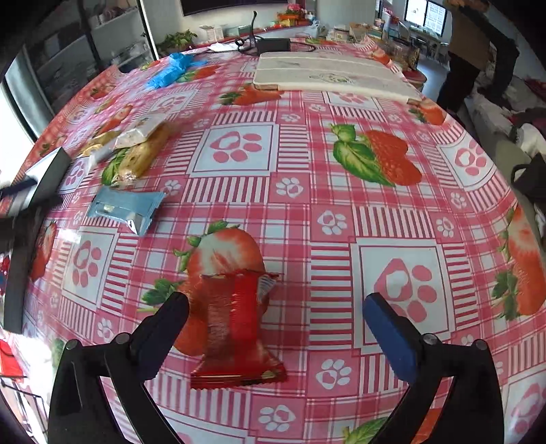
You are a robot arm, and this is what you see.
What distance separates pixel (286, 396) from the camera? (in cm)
Its depth is about 8.9cm.
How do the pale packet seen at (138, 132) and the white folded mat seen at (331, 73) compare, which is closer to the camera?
The closer one is the pale packet.
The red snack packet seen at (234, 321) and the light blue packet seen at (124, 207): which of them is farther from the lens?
Looks like the light blue packet.
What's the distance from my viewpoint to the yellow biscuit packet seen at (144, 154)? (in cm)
16.2cm or so.
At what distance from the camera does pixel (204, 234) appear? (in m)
The camera is 0.136m from pixel (204, 234).
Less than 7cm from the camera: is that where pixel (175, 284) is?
no
